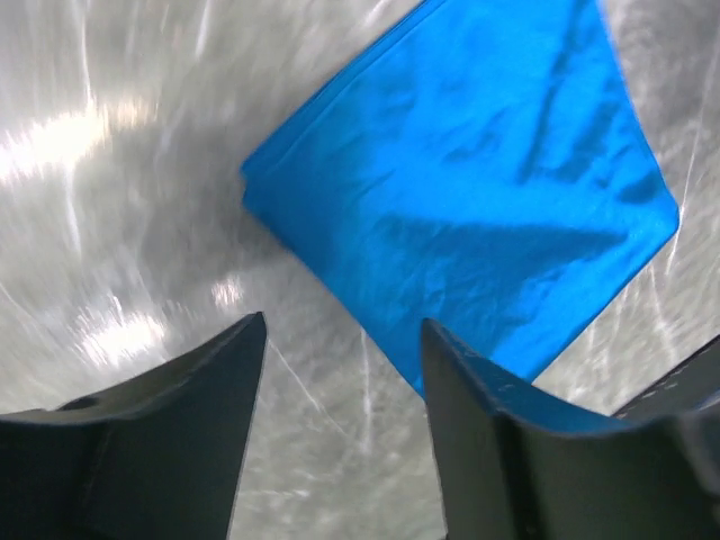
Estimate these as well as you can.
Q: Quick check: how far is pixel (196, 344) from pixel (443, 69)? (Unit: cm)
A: About 19.7cm, straight-line.
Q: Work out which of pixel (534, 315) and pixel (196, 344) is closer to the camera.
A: It looks like pixel (196, 344) is nearer.
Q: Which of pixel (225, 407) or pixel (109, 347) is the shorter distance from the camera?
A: Pretty sure it's pixel (225, 407).
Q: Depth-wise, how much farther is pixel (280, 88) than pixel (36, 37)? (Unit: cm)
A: 4.1cm more distance.
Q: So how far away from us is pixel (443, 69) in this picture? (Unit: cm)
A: 23.9cm from the camera.
